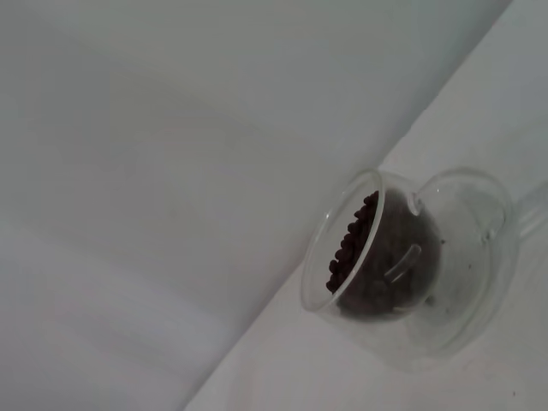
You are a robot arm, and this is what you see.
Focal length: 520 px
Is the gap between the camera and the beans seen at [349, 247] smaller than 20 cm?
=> no
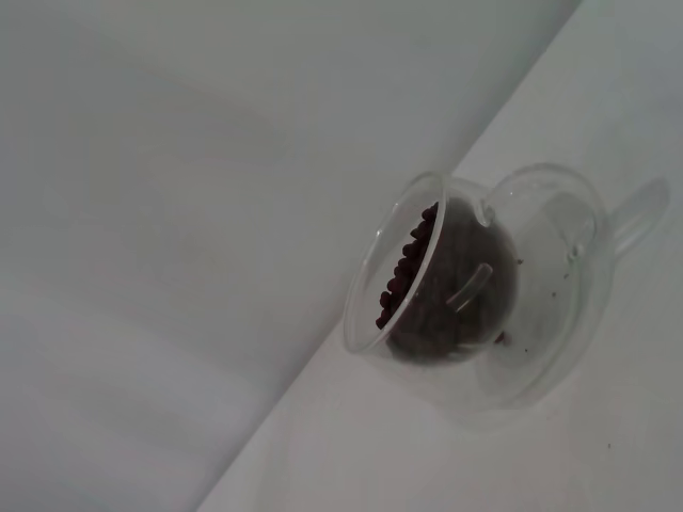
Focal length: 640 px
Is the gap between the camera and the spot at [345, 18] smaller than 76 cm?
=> yes
